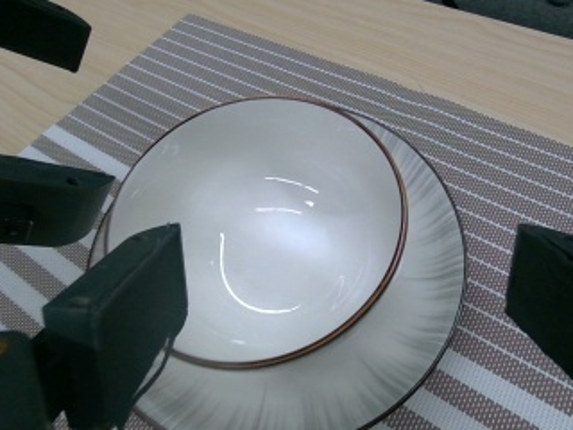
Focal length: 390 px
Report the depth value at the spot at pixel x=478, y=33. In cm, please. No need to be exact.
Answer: 29
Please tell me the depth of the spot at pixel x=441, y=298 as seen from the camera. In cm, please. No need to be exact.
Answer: 17
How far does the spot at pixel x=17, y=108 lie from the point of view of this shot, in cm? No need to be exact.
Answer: 32
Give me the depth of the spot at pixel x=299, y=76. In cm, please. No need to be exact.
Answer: 29
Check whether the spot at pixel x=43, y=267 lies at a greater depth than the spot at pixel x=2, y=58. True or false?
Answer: False.
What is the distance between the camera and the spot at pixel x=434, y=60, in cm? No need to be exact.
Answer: 28
